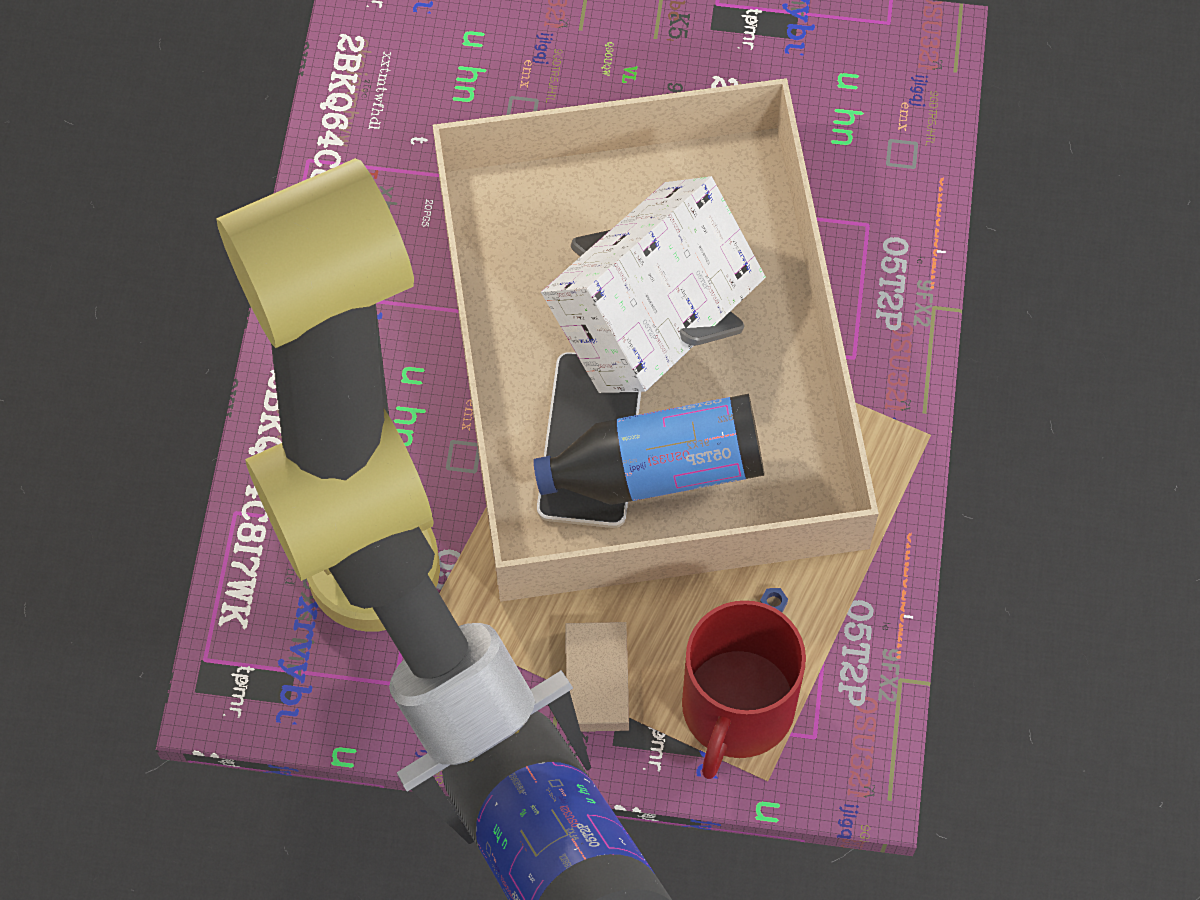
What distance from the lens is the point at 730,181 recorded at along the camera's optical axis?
85.61 inches

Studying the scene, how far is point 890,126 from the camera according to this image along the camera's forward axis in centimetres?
220.1

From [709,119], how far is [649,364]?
0.884 ft

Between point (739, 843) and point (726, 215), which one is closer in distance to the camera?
point (726, 215)

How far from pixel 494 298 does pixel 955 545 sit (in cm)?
77.9

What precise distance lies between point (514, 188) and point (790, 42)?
0.284 m

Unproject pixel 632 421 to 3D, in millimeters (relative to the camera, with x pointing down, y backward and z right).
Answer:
(-23, -2005, 26)

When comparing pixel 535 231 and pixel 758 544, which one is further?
pixel 535 231

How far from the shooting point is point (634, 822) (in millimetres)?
2587

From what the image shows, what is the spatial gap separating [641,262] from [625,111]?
7.34 inches

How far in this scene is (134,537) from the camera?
271.5 cm

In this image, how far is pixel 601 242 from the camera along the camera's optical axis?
6.721 feet

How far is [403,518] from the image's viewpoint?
60.18 inches

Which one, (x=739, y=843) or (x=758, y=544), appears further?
(x=739, y=843)

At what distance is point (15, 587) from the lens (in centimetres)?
269.2

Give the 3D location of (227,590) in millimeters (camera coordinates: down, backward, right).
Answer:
(112, -2030, -298)

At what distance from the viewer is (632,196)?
2169 mm
